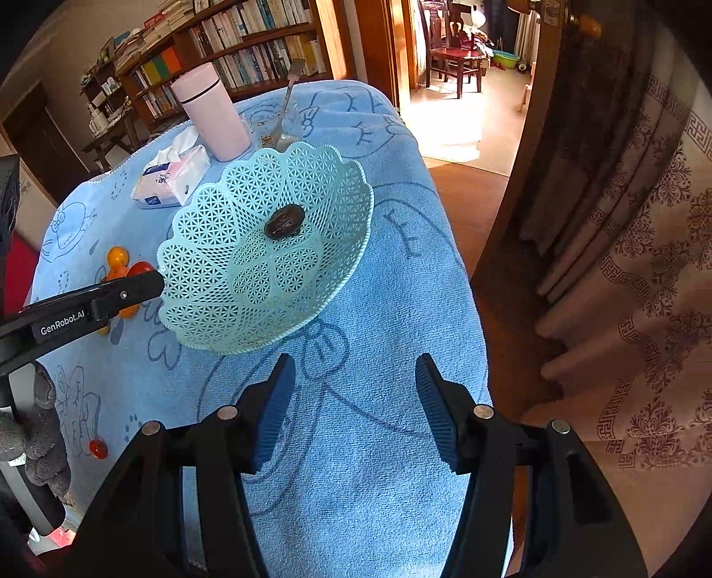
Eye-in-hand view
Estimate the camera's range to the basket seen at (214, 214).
269 mm
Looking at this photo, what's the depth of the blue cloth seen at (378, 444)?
165 mm
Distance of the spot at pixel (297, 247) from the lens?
254 mm
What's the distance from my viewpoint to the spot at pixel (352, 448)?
169 mm
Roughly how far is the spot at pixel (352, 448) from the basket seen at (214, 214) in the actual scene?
269 mm
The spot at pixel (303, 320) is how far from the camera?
173 mm
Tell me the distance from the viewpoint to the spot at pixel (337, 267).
221 mm
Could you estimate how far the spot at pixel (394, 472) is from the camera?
151 mm
